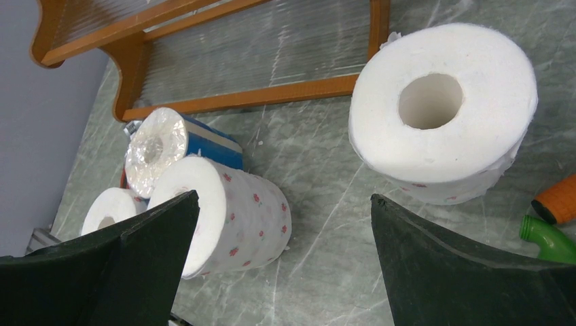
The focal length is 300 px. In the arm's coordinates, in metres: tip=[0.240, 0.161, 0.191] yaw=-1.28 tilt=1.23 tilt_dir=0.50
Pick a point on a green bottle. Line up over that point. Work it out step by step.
Green bottle: pixel (538, 232)
Spot straight below the gripper: (380, 226)
Gap right in the image ≈ 0.125 m
Gap up in the image ≈ -0.011 m
Image right, in the arm's axes = (cos(yaw), sin(yaw)) = (cos(-1.28), sin(-1.28)) = (0.287, -0.958)
Image up, in the arm's axes = (-sin(yaw), cos(yaw)) = (0.958, 0.287)
Move = gap right × image right + gap up × image up = 0.125 × (0.287, -0.958) + (-0.011) × (0.958, 0.287) = (0.025, -0.123) m
Target = tip + move = (0.240, 0.161) + (0.025, -0.123) = (0.265, 0.038) m
Length of the move = √(0.025² + (-0.123)²) = 0.126 m
Already lined up (within 0.02 m)? 0.126 ≥ 0.02, so no
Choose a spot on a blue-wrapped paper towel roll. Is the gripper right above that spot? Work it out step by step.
Blue-wrapped paper towel roll: pixel (172, 136)
Spot straight below the gripper: (380, 226)
Gap right in the image ≈ -0.196 m
Gap up in the image ≈ 0.101 m
Image right, in the arm's axes = (cos(yaw), sin(yaw)) = (cos(-1.28), sin(-1.28)) = (0.287, -0.958)
Image up, in the arm's axes = (-sin(yaw), cos(yaw)) = (0.958, 0.287)
Move = gap right × image right + gap up × image up = -0.196 × (0.287, -0.958) + 0.101 × (0.958, 0.287) = (0.041, 0.217) m
Target = tip + move = (0.240, 0.161) + (0.041, 0.217) = (0.281, 0.378) m
Length of the move = √(0.041² + 0.217²) = 0.221 m
Lined up (within 0.02 m)? 0.221 ≥ 0.02, so no
